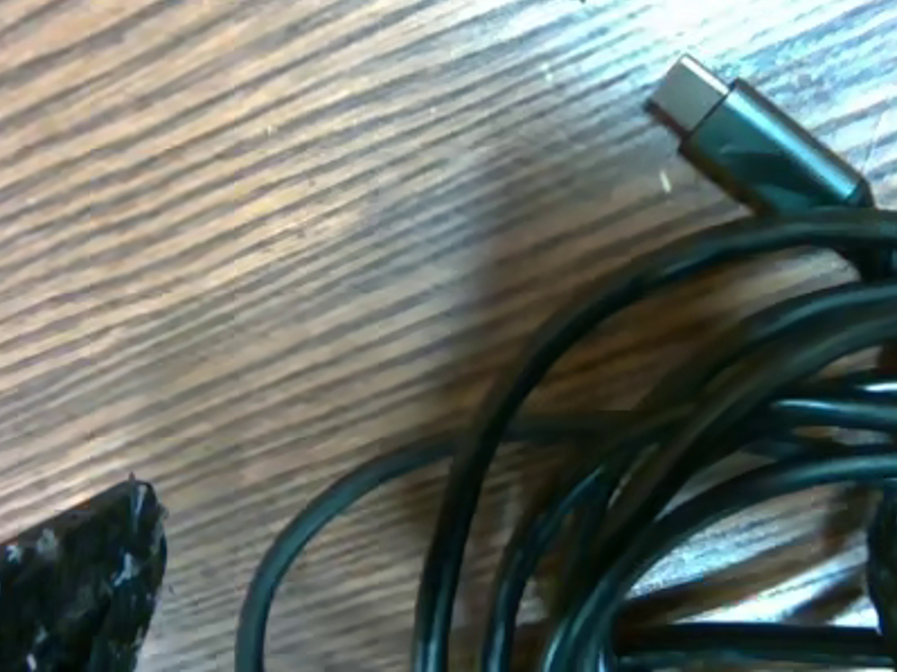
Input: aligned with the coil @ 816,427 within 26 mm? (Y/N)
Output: N
